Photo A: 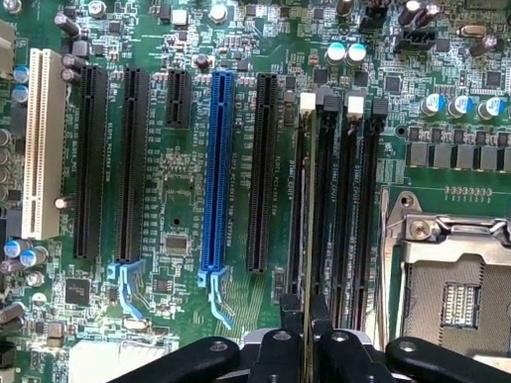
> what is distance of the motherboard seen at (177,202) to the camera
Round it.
about 19 cm
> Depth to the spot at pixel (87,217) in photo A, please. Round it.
about 18 cm
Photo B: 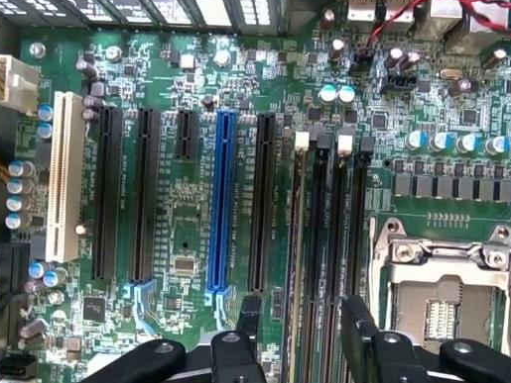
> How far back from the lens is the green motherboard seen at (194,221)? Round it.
about 21 cm
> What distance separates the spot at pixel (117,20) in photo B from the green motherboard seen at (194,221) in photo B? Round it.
about 11 cm
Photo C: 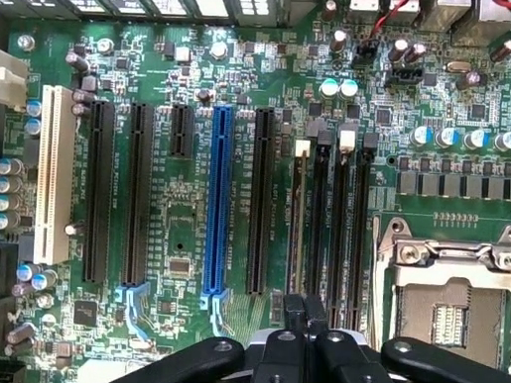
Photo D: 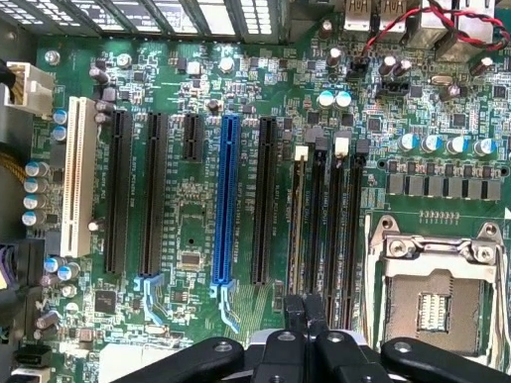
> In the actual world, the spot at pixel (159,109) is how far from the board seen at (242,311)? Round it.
about 12 cm
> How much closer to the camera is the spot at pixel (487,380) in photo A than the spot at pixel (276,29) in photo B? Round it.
11 cm
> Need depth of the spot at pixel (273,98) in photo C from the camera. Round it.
about 19 cm
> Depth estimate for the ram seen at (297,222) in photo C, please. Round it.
about 19 cm
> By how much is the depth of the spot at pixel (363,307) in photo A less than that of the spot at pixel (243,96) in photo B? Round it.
3 cm
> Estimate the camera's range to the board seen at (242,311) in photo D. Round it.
about 22 cm
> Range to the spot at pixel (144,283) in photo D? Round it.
about 21 cm
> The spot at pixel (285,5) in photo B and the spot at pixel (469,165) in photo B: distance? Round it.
about 12 cm
